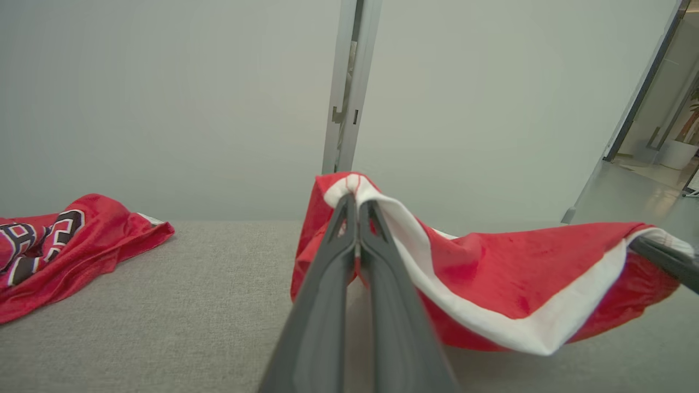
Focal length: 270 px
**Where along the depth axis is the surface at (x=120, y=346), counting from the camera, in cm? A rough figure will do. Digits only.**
20

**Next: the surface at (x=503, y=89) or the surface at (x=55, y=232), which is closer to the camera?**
surface at (x=55, y=232)

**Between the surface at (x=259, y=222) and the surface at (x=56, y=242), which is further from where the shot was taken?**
surface at (x=259, y=222)

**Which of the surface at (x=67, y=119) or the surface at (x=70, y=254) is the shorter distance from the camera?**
surface at (x=70, y=254)

